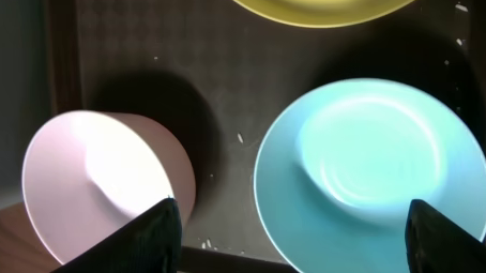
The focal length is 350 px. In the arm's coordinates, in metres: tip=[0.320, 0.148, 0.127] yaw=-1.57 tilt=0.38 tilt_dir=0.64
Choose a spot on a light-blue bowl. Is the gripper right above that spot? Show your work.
Light-blue bowl: at (369, 148)
Where the gripper would land: (338, 133)
Offset right in the picture: about 0.019 m
Offset up in the picture: about -0.009 m
Picture right, in the arm's axes = (cos(yaw), sin(yaw)) = (cos(-1.57), sin(-1.57)) = (0.001, -1.000)
Picture up, in the arm's axes = (-sin(yaw), cos(yaw)) = (1.000, 0.001)
Move = offset right * picture right + offset up * picture up = 0.019 * (0.001, -1.000) + (-0.009) * (1.000, 0.001) = (-0.009, -0.019) m
Target = tip + move = (0.320, 0.148) + (-0.009, -0.019) = (0.311, 0.129) m
Distance to move = sqrt((-0.009)^2 + (-0.019)^2) = 0.021 m
Lined up (within 0.02 m)? 0.021 >= 0.02, so no
